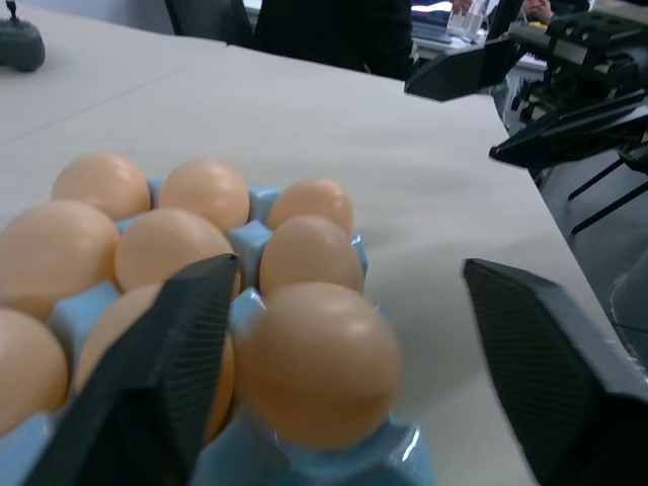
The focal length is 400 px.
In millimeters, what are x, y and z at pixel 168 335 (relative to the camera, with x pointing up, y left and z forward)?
(-15, 25, 64)

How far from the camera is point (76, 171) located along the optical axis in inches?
6.89

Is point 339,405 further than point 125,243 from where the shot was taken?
No

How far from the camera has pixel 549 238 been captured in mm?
306

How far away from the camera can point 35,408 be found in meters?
0.104

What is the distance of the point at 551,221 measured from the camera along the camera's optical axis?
12.91 inches

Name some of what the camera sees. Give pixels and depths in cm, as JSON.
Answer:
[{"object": "egg", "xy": [318, 360], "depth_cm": 9.3}]

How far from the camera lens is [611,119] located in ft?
0.555

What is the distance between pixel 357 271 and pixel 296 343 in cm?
5.5

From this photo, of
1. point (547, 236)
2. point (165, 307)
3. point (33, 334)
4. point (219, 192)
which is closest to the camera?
point (165, 307)

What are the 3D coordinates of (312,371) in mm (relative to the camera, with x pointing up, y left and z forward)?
(-29, 2, 92)

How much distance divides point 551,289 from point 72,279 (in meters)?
0.140

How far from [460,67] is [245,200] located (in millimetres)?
136

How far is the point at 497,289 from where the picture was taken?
0.087 meters

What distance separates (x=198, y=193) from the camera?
0.170 m

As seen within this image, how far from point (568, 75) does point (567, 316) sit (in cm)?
18.8

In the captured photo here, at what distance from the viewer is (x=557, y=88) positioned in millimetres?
215

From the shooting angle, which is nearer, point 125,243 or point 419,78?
point 125,243
